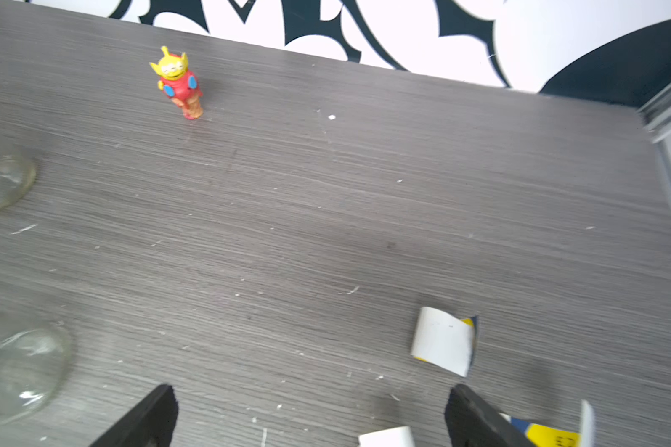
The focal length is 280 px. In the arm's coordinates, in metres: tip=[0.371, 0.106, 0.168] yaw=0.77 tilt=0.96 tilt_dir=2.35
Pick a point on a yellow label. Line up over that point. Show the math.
Yellow label: pixel (554, 441)
Where the gripper would land: (321, 398)
Error right in the picture ≈ 0.174 m
Error up in the picture ≈ -0.026 m
Picture right, in the arm's axes = (cos(yaw), sin(yaw)) = (cos(0.77), sin(0.77)) = (0.718, 0.696)
Picture up, in the arm's axes = (-sin(yaw), cos(yaw)) = (-0.696, 0.718)
Move = error right × picture right + error up × picture up = 0.174 × (0.718, 0.696) + (-0.026) × (-0.696, 0.718) = (0.143, 0.102) m
Goal = tip + move = (0.371, 0.106) + (0.143, 0.102) = (0.514, 0.208) m
Distance to move = √(0.143² + 0.102²) = 0.176 m
Lined up before moving (within 0.02 m)? 0.176 ≥ 0.02, so no
